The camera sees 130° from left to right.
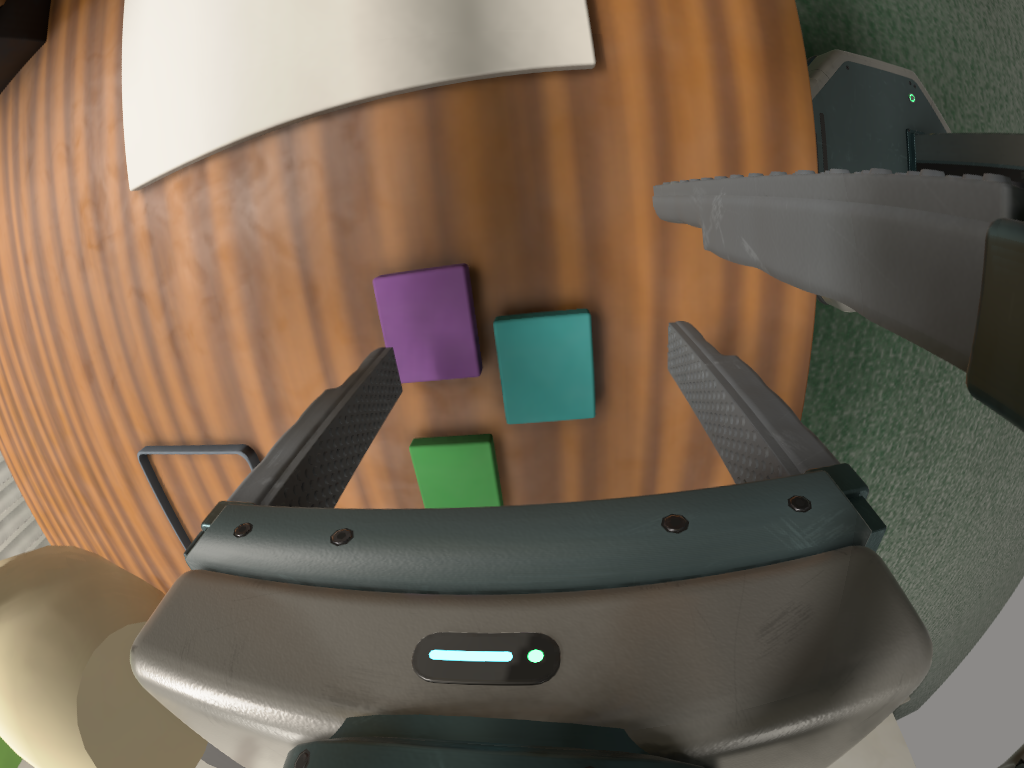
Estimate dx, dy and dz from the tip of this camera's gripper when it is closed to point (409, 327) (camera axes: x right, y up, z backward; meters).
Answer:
(-0.062, 0.017, -0.022)

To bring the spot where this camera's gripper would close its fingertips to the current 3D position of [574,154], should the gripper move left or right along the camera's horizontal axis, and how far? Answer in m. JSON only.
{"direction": "right", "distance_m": 0.022}

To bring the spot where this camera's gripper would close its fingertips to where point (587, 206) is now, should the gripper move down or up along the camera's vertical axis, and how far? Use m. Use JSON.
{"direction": "up", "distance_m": 0.077}

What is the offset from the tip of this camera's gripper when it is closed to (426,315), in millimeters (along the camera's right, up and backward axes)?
(-53, 23, -19)

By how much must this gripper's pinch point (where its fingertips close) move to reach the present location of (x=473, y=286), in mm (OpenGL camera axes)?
(-29, 39, -24)

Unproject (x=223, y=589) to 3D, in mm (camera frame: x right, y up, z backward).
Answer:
(-50, -36, -61)

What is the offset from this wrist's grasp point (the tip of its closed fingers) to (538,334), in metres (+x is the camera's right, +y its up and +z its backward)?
(0.005, 0.013, -0.020)

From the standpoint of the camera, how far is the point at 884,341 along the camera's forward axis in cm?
100.0

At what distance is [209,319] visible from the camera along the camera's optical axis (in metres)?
0.247

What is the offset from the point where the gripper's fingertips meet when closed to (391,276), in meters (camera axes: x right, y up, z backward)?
(-0.070, 0.043, -0.013)

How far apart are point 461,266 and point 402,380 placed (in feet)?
0.233

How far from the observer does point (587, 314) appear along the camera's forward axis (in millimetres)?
222

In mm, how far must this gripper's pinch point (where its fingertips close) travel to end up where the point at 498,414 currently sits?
63

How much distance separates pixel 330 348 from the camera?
250 mm

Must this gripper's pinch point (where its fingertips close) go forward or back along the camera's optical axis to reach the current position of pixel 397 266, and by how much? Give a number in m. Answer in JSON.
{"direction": "forward", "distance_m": 0.022}

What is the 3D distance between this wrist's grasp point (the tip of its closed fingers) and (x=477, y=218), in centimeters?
7.7

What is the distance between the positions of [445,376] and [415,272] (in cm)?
5.8

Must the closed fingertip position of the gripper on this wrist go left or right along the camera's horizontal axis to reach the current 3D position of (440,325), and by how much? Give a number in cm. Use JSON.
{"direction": "left", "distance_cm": 4.6}

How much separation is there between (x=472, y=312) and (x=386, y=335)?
0.157 ft

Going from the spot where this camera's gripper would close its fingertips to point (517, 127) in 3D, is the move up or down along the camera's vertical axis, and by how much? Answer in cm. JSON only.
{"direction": "up", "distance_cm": 11.4}
